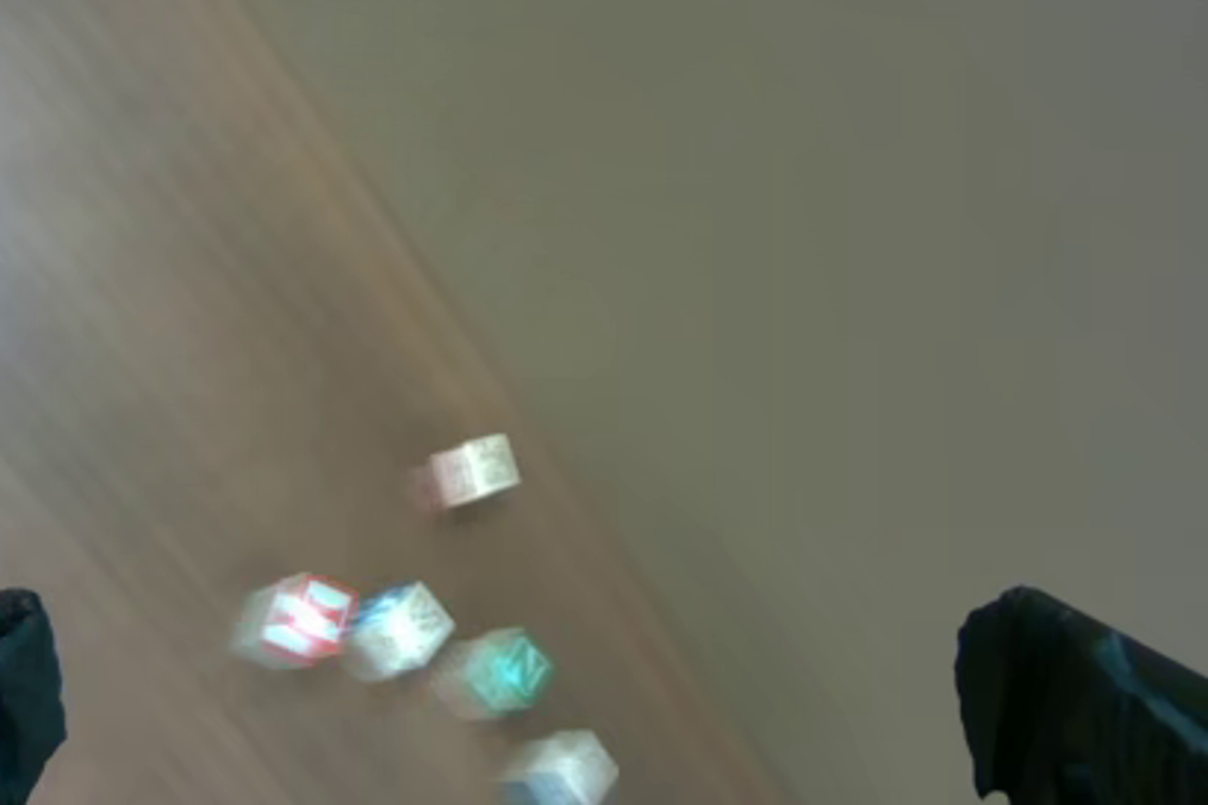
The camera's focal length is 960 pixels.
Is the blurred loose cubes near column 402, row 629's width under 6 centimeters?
yes
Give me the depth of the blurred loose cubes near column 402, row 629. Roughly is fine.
~19 inches
